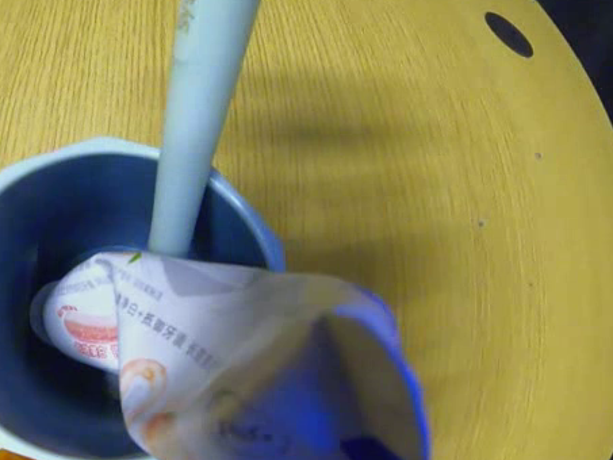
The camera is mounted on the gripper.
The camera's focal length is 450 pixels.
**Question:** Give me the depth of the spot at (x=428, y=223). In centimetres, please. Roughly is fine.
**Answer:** Around 23 centimetres.

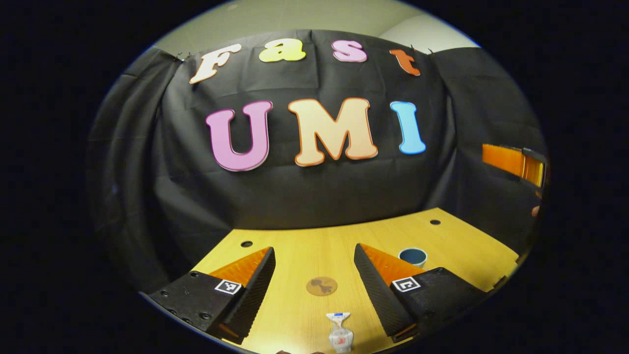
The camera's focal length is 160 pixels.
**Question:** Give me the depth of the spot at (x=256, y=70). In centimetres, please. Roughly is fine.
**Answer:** Around 52 centimetres.

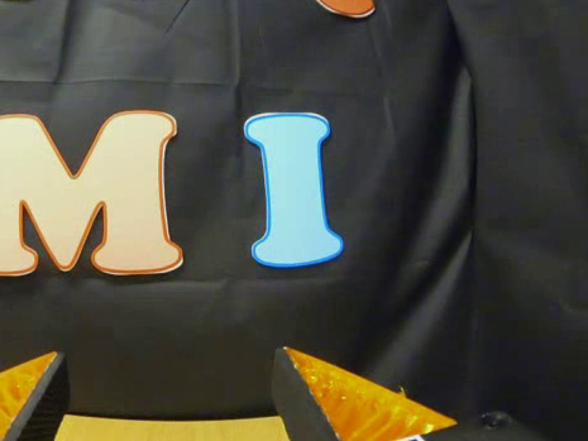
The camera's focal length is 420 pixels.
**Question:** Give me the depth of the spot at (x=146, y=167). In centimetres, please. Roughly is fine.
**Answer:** Around 65 centimetres.

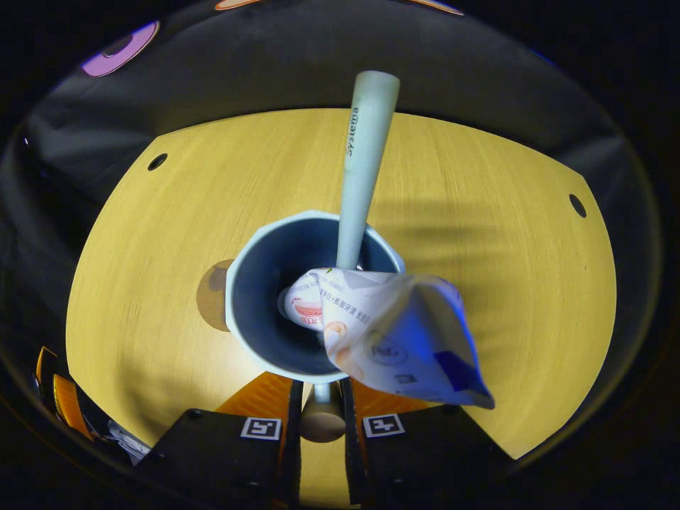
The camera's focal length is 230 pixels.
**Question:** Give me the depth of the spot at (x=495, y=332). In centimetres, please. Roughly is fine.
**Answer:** Around 18 centimetres.

